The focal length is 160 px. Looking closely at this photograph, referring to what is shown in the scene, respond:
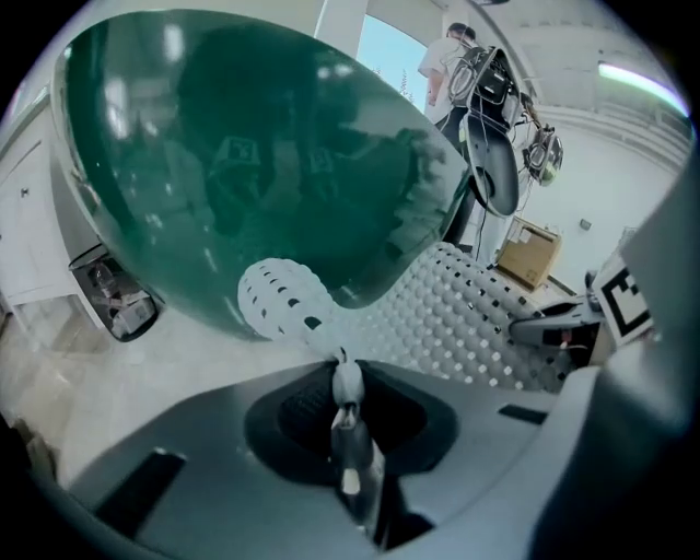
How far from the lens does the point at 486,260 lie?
1169 millimetres

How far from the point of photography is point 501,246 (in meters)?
1.133

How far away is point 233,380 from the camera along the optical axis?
0.924ft

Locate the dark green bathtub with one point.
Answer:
(253,165)

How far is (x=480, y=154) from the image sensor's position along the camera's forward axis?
48.5cm

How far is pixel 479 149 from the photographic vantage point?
0.483 metres

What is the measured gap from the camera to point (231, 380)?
0.280 meters

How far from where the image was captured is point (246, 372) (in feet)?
0.993

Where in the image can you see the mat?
[438,318]
